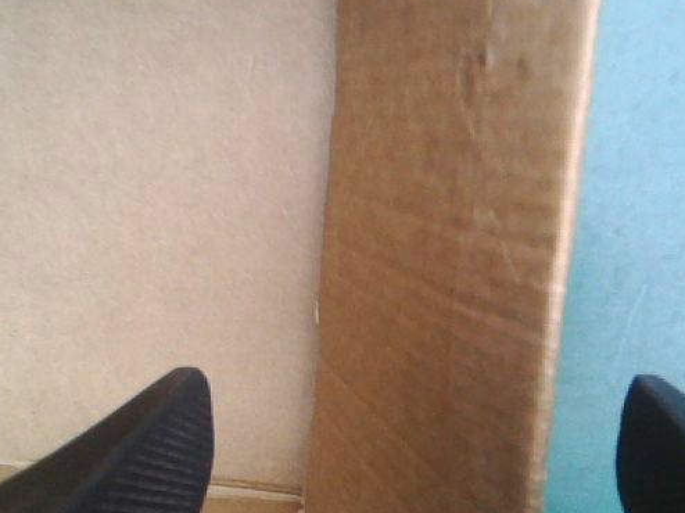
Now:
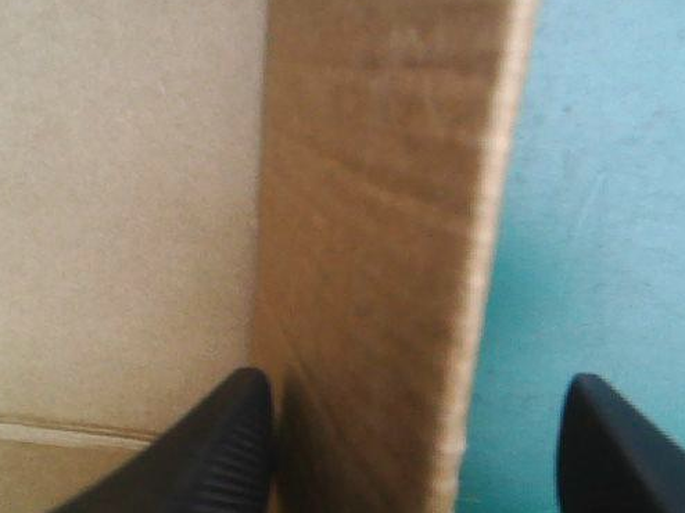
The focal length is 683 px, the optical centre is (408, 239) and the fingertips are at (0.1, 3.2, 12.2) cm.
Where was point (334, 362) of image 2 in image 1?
[433, 426]
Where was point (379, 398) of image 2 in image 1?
[479, 449]
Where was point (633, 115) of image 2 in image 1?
[671, 237]
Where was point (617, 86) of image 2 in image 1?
[659, 214]
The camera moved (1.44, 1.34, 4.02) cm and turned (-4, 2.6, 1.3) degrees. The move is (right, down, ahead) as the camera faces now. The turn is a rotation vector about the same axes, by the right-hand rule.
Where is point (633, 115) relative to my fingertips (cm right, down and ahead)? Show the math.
Same point in image 1: (671, 237)
Lens distortion: small
Without the rotation = (671, 237) rotated by (4, -2.6, -1.3) degrees = (636, 184)
Shift in y = 184 - 115 = 69 px
Pixels from centre = 184 - 239 = -55 px
Depth = (focal length * move down - pixels from centre * move ahead) / shift = (683 * 1.34 - (-55) * 4.02) / 69 = (915.22 - (-221.1)) / 69 = 1136.32 / 69 = 16.5 cm
Right of the camera = (x - centre x) * depth / focal length = (633 - 408) * 16.5 / 683 = 5.4 cm
Down from the camera = (y - centre y) * depth / focal length = (115 - 239) * 16.5 / 683 = -3.0 cm
From the fingertips = (right, down, depth) - fingertips = (5.4, -3.0, 16.5) - (0.1, 3.2, 12.2) = (5.3, -6.2, 4.3) cm
If I closed now, would that point be between the fingertips? no
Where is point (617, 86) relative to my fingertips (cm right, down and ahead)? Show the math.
Same point in image 1: (659, 214)
Lens distortion: small
Without the rotation = (659, 214) rotated by (4, -2.6, -1.3) degrees = (624, 162)
Shift in y = 162 - 86 = 76 px
Pixels from centre = 162 - 239 = -77 px
Depth = (focal length * move down - pixels from centre * move ahead) / shift = (683 * 1.34 - (-77) * 4.02) / 76 = (915.22 - (-309.54)) / 76 = 1224.76 / 76 = 16.1 cm
Right of the camera = (x - centre x) * depth / focal length = (617 - 408) * 16.1 / 683 = 4.9 cm
Down from the camera = (y - centre y) * depth / focal length = (86 - 239) * 16.1 / 683 = -3.6 cm
From the fingertips = (right, down, depth) - fingertips = (4.9, -3.6, 16.1) - (0.1, 3.2, 12.2) = (4.8, -6.8, 3.9) cm
If I closed now, would that point be between the fingertips? no
